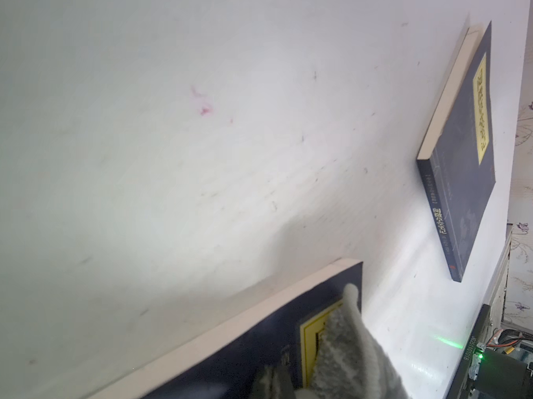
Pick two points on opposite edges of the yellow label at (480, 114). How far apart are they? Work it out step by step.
Actual size ≈ 8.4 cm
Opposite edges: (479, 64), (482, 158)
Apparent size = sqrt((482 - 479)^2 + (158 - 64)^2) = 94 px
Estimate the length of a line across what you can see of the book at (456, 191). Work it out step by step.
Actual size ≈ 19.5 cm
Opposite edges: (453, 64), (459, 281)
Apparent size = sqrt((459 - 453)^2 + (281 - 64)^2) = 217 px
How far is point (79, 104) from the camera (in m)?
0.058
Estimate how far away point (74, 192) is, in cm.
6.0
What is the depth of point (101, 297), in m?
0.067
